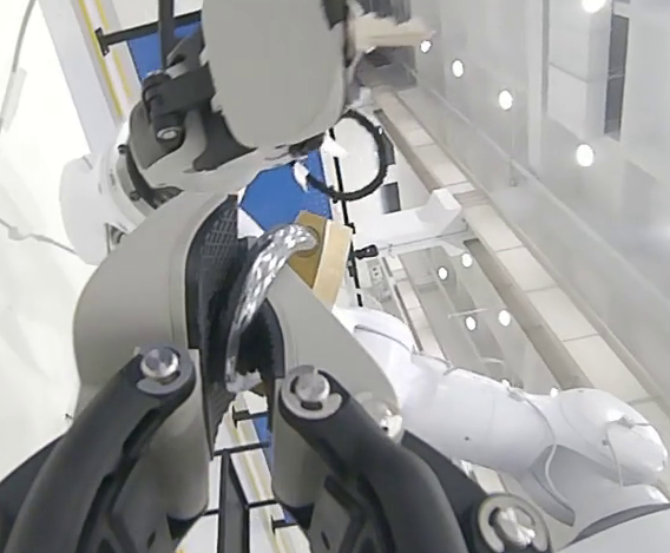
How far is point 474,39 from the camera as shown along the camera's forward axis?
9552mm

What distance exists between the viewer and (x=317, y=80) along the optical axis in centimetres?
17.1

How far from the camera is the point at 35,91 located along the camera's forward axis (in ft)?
1.642

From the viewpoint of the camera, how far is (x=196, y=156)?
235 millimetres

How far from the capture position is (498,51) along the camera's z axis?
30.432 ft

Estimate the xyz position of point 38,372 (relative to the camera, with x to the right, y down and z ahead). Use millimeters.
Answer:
(-240, 79, 433)

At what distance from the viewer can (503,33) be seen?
9.124 metres

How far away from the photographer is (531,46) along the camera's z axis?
879.6 cm

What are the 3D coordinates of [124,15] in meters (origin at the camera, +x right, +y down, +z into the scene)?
(-1.116, -1.398, 2.822)

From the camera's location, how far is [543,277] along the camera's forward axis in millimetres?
8644

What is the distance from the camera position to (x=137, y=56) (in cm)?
295.3

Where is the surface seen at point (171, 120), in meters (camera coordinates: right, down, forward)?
(-0.068, -0.065, 0.226)
